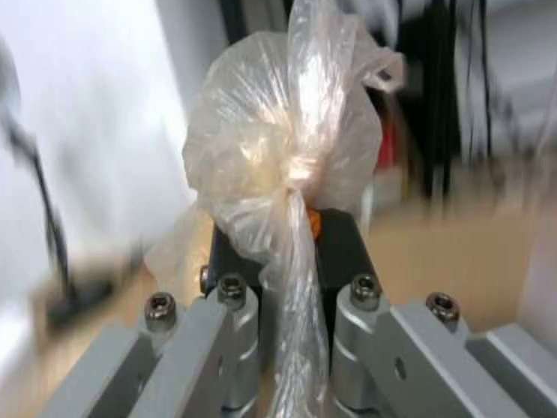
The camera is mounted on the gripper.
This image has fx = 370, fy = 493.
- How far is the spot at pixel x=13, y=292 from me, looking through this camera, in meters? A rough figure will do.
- Somewhere near 1.10 m.
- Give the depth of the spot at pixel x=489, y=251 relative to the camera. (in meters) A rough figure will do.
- Somewhere near 0.52 m.
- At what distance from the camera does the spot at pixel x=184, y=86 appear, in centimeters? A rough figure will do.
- About 74 cm from the camera.
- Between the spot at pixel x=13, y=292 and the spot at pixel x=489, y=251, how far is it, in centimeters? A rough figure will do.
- Looks like 130 cm.
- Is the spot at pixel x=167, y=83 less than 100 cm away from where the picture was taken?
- Yes
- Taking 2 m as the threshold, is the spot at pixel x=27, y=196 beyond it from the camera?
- No
